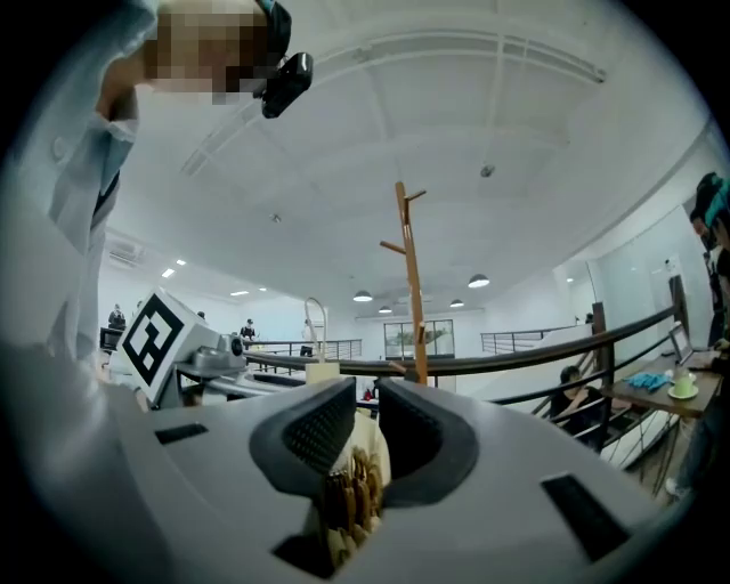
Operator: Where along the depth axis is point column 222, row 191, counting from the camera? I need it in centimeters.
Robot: Approx. 216 centimetres.
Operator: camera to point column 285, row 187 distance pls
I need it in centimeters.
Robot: Approx. 247 centimetres.
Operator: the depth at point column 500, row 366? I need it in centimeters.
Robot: Approx. 66 centimetres.
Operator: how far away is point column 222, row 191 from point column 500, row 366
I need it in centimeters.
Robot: Approx. 400 centimetres.
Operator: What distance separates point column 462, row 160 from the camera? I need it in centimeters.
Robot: Approx. 207 centimetres.
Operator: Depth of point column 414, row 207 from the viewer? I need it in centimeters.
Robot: Approx. 310 centimetres.
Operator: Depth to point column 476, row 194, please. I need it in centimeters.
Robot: Approx. 267 centimetres.
